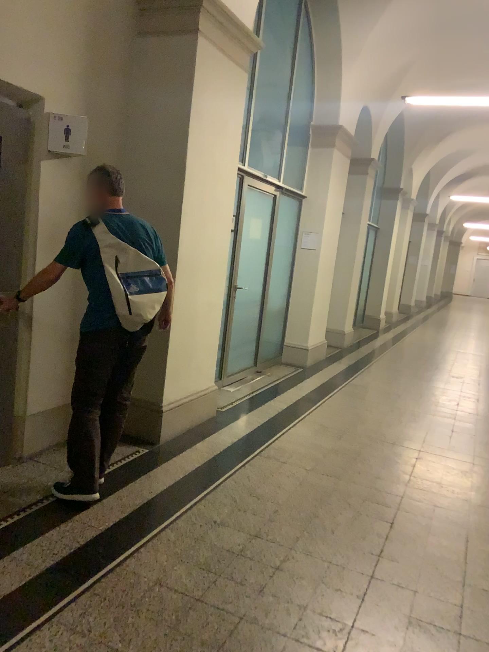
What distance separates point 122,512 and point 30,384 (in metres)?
1.06

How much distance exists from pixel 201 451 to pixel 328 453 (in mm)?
957

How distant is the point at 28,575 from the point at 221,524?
3.21ft

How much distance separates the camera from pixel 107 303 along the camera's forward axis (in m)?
2.92

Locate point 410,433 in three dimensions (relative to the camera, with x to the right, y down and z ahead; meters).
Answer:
(1.43, 0.98, 4.65)

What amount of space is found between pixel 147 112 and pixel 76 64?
596 mm

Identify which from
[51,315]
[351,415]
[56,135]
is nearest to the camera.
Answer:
[56,135]

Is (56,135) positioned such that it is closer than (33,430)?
Yes

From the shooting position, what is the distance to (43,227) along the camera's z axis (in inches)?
128

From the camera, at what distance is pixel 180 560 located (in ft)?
8.13

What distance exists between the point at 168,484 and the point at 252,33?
3261 mm

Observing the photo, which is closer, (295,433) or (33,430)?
(33,430)

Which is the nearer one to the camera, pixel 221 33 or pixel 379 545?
pixel 379 545

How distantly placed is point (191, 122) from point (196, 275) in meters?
1.09

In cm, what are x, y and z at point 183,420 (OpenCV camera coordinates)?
(-49, 82, 438)

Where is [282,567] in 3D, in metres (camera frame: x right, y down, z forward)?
(0.18, 1.16, 2.51)

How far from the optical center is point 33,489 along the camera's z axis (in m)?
2.97

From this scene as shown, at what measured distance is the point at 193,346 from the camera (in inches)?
167

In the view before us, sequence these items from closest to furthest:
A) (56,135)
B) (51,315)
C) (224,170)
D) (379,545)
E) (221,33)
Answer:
1. (379,545)
2. (56,135)
3. (51,315)
4. (221,33)
5. (224,170)

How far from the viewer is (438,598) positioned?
242 centimetres

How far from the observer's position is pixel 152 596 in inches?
87.0

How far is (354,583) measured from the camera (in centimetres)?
246

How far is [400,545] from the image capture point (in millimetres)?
2834
